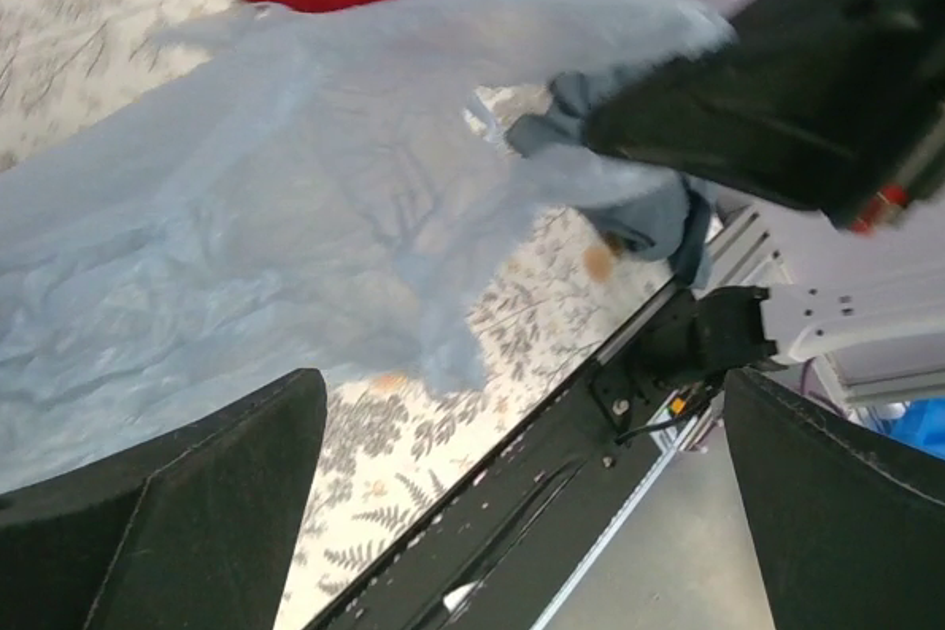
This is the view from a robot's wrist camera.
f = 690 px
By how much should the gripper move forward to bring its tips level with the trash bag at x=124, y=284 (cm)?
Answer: 16.4 cm
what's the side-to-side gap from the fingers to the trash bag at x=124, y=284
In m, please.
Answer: left 0.229 m
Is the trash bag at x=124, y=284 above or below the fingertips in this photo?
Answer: above
